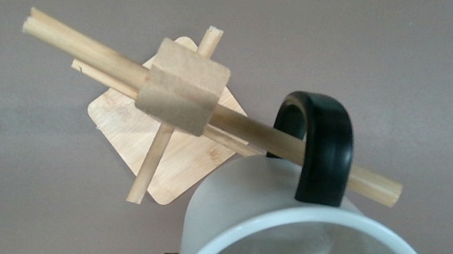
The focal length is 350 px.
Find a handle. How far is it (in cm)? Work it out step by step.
Location: (316, 116)
Opposite edges: (304, 202), (319, 94)
Apparent size = √((319 - 304)² + (202 - 94)²) = 109 px
Physical size ≈ 3.9 cm
Depth = focal length · physical size / apparent size = 350 · 3.9 / 109 = 12.5 cm
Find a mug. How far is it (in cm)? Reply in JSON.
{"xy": [302, 251], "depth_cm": 19.6}
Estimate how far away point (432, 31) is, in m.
0.474
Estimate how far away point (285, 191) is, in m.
0.126
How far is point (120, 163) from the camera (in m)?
0.449
